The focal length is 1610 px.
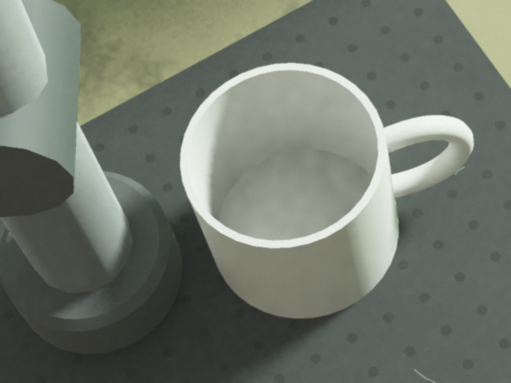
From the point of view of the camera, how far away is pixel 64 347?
0.70m

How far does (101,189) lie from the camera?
633 mm

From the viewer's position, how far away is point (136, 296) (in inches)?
26.48

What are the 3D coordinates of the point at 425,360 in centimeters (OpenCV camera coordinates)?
(7.2, 7.1, 67.8)

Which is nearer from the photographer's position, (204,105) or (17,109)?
(17,109)

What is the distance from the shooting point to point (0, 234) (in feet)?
2.41

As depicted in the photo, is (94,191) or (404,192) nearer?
(94,191)

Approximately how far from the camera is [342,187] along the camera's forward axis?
2.344 ft

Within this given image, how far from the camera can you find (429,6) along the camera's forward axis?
75.3 cm

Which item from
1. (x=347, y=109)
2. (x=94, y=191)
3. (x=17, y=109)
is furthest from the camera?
(x=347, y=109)

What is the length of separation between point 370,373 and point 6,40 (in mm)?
243

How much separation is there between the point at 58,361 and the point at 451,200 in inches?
7.31

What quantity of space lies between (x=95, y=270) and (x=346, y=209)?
0.389 ft

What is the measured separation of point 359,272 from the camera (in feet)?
2.21

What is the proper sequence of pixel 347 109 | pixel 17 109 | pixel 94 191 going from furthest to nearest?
pixel 347 109 > pixel 94 191 > pixel 17 109

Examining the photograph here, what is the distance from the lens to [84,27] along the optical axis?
2.552 ft

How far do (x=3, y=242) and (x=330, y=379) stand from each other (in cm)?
15.2

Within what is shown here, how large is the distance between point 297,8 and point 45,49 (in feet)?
0.74

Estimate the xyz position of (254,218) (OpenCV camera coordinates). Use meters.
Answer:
(-0.001, 0.012, 0.714)

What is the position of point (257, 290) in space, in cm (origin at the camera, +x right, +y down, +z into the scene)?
(0.1, 4.1, 67.5)

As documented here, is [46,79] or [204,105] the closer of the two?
[46,79]

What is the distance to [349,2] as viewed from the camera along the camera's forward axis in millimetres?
761
